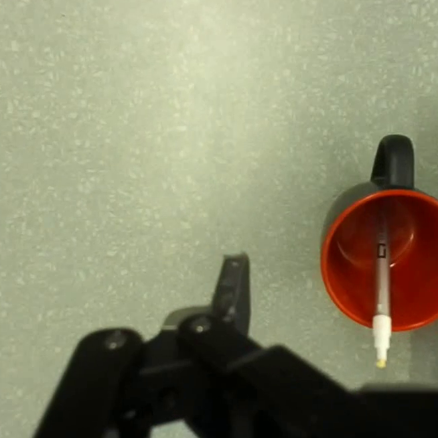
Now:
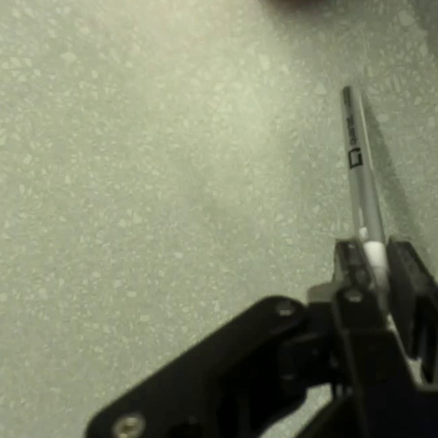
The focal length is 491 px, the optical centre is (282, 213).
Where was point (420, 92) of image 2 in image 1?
[393, 342]
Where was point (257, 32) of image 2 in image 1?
[312, 265]
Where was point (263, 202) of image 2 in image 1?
hidden
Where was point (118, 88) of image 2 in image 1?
[208, 258]
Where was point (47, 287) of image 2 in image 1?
hidden
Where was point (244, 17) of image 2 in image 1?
[309, 254]
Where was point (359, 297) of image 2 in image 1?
on the gripper
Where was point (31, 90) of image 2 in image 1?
[150, 233]
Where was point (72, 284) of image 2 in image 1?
hidden
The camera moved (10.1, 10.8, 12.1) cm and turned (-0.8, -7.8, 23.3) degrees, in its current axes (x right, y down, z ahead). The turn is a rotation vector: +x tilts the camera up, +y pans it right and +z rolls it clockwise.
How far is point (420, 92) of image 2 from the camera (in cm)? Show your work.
Same point in image 1: (393, 342)
Lens distortion: small
Without the rotation = (393, 342) rotated by (0.8, 7.8, -23.3) degrees = (507, 270)
Parallax in y = 270 - 92 = 178 px
Pixels from centre = 270 - 213 = 57 px
Depth = (focal length * move down - pixels from centre * move ahead) / parallax = (491 * 10.8 - 57 * 12.1) / 178 = (5302.8 - 689.7) / 178 = 4613.1 / 178 = 25.9 cm
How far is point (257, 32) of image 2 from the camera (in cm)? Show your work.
Same point in image 1: (312, 265)
Lens distortion: small
Without the rotation = (312, 265) rotated by (0.8, 7.8, -23.3) degrees = (395, 229)
Parallax in y = 229 - 32 = 197 px
Pixels from centre = 229 - 213 = 16 px
Depth = (focal length * move down - pixels from centre * move ahead) / parallax = (491 * 10.8 - 16 * 12.1) / 197 = (5302.8 - 193.6) / 197 = 5109.2 / 197 = 25.9 cm
